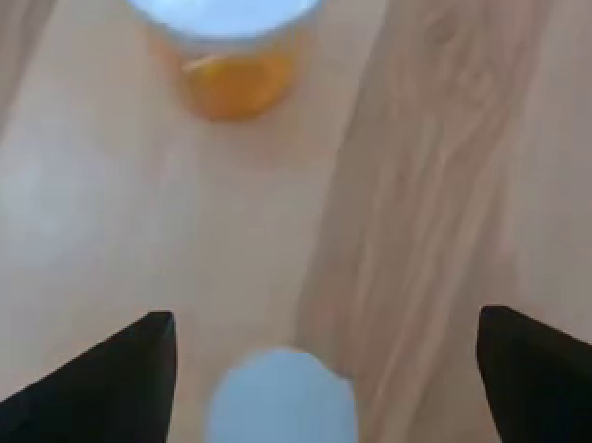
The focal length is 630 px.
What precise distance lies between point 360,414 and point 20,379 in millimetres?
91

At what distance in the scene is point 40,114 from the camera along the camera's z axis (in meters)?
0.17

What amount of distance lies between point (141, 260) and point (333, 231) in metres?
0.05

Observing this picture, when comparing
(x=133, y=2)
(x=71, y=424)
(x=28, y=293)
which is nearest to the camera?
(x=71, y=424)

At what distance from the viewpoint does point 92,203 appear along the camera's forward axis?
16.9cm

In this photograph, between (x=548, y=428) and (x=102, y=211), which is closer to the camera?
(x=548, y=428)

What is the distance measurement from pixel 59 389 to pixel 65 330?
98 mm

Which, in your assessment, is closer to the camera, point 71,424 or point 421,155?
point 71,424

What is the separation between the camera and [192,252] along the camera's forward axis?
0.17 m

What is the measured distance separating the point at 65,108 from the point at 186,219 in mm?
45

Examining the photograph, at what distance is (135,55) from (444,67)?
87 millimetres

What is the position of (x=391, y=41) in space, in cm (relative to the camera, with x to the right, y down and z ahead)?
(2.7, -5.1, 18.2)

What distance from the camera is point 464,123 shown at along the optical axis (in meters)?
0.18

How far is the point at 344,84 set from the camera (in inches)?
7.06

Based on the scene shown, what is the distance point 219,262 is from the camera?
171 mm

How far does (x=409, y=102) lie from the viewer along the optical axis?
0.18 metres

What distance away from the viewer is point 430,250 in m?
0.18

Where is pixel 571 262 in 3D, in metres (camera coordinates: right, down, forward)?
(0.078, 0.012, 0.182)

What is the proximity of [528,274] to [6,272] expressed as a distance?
143 mm

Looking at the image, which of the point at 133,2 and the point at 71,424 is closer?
the point at 71,424

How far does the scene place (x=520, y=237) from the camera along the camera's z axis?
0.18 meters

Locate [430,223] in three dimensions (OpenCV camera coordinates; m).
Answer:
(0.037, 0.001, 0.179)

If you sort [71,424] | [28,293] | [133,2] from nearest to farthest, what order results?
1. [71,424]
2. [133,2]
3. [28,293]
